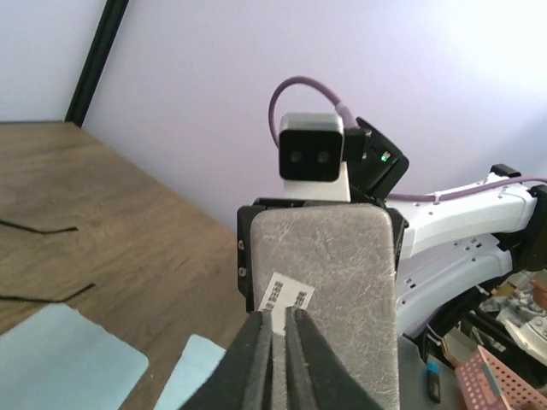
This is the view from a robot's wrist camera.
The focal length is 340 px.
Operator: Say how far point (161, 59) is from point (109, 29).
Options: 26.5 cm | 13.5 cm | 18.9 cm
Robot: 13.5 cm
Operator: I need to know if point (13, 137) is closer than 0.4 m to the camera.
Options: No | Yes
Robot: No
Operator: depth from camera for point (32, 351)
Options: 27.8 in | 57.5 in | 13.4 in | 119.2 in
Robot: 13.4 in
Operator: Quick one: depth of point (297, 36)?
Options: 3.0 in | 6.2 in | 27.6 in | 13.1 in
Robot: 27.6 in
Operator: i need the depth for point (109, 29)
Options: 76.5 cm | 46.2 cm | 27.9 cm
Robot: 76.5 cm
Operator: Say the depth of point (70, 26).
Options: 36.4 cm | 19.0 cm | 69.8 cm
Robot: 69.8 cm
